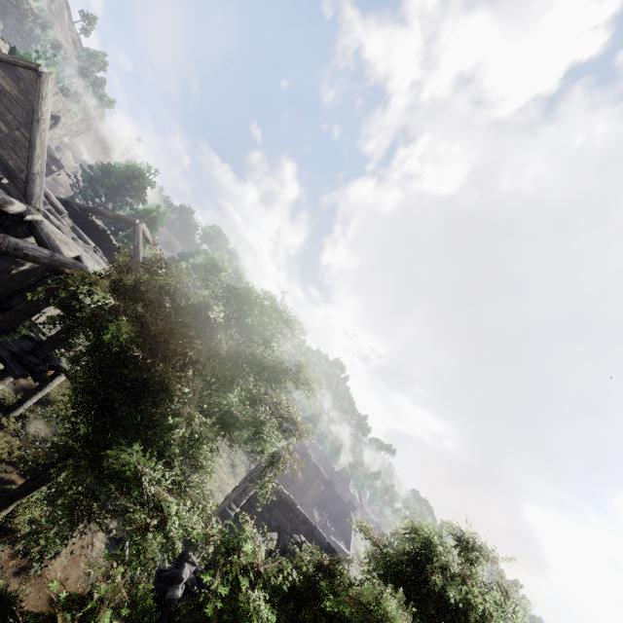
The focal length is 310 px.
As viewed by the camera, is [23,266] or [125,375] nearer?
[125,375]

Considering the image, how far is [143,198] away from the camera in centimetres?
3578

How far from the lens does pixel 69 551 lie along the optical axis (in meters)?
8.87

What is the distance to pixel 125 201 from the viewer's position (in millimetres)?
34781

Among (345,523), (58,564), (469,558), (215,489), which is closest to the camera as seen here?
(469,558)

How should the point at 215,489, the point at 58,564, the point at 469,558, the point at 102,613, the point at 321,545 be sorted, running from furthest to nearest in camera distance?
1. the point at 215,489
2. the point at 321,545
3. the point at 58,564
4. the point at 469,558
5. the point at 102,613

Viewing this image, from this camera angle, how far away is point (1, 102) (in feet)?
32.8

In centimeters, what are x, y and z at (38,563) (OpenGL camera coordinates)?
(-724, -667, -826)

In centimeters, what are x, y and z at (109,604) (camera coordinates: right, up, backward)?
(-150, -217, -231)

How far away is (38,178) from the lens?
9.52 meters

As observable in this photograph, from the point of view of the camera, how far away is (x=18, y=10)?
1967 inches

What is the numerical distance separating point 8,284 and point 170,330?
5879 mm

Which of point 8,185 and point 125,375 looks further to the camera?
point 8,185

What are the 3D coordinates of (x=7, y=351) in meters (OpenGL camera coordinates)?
(-8.68, -1.15, -8.89)

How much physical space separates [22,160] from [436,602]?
15.1 metres

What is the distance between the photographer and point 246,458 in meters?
38.2

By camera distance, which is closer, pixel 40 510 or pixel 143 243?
pixel 40 510

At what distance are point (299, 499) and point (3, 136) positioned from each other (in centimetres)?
4638

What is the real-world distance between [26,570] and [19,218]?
945 centimetres

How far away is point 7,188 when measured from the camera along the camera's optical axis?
358 inches

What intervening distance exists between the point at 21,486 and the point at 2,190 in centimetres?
820

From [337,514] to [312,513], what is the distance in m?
11.8

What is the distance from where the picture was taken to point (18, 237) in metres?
8.98
